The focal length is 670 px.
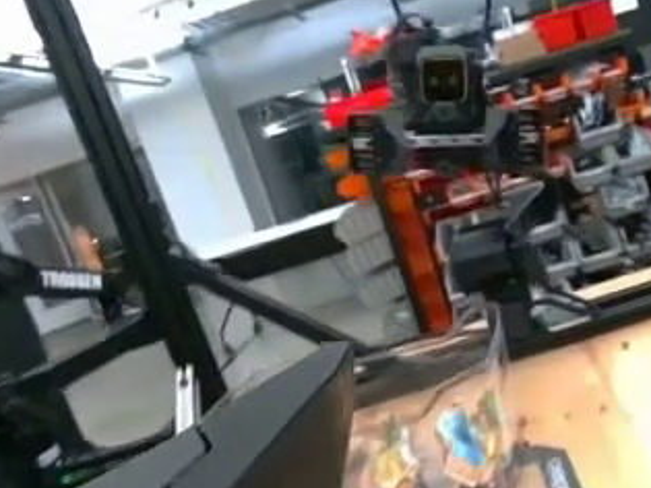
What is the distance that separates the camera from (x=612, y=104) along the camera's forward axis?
211.9 centimetres

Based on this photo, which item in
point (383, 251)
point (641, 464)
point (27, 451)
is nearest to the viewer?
point (641, 464)

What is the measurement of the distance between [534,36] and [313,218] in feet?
8.840

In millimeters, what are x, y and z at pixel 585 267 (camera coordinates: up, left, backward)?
(-81, -895, -2183)

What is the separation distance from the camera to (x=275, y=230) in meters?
4.706

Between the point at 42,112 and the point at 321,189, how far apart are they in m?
1.978

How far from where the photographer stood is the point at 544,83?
7.116ft

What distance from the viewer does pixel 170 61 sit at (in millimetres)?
5154

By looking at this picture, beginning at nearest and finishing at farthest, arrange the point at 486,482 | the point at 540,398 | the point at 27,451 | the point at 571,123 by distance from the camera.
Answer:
the point at 486,482 < the point at 540,398 < the point at 27,451 < the point at 571,123

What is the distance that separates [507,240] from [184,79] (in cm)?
474.3

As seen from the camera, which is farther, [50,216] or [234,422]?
[50,216]

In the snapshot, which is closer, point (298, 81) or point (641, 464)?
point (641, 464)

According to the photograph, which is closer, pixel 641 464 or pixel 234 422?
pixel 234 422

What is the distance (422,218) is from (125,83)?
3.307 m

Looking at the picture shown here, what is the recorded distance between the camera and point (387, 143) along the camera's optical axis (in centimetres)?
59.7

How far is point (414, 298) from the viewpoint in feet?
8.939

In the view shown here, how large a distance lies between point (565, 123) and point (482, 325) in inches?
62.29

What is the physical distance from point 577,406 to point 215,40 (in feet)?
16.316

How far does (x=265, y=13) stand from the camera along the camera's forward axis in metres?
5.064

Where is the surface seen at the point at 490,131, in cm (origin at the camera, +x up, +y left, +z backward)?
(9.8, -14.3, -56.4)

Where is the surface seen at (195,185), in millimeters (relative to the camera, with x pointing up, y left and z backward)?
(427, 906, -5126)

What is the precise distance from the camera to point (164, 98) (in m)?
5.161

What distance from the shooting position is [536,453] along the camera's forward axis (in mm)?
520
